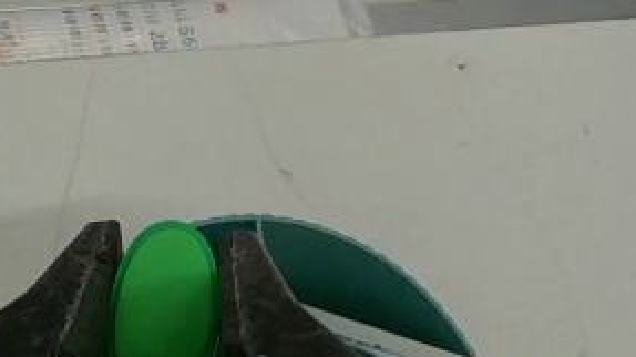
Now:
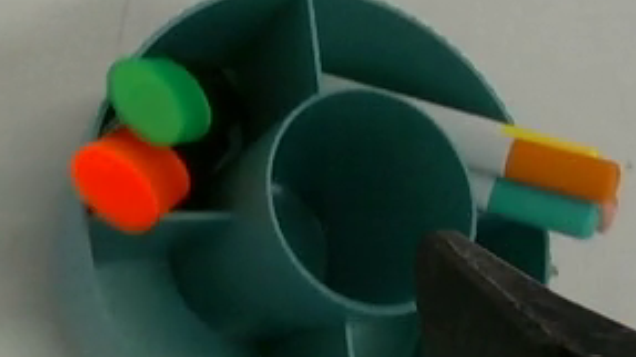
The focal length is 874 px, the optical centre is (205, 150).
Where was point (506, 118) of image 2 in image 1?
[466, 350]
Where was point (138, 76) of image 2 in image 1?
hidden
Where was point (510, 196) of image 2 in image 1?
out of view
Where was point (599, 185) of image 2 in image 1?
out of view
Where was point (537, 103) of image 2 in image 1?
[486, 296]
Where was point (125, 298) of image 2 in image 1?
out of view
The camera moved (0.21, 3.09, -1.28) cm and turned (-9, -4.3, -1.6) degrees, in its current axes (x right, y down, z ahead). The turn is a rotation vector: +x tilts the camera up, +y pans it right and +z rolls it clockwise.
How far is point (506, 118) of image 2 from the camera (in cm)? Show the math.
Match in image 1: (466, 350)
Lens distortion: small
With the camera's turn undone = (466, 350) rotated by (9, 4.3, 1.6) degrees = (528, 221)
Parallax in y = 221 - 118 = 103 px
Pixels from centre = 221 - 150 = 71 px
Depth = (focal length * move down - pixels from centre * move ahead) / parallax = (874 * 3.09 - 71 * (-1.28)) / 103 = (2700.66 - (-90.88)) / 103 = 2791.54 / 103 = 27.1 cm
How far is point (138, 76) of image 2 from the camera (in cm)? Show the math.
Match in image 1: hidden, so can't triangulate
Estimated depth ~ 22.4 cm
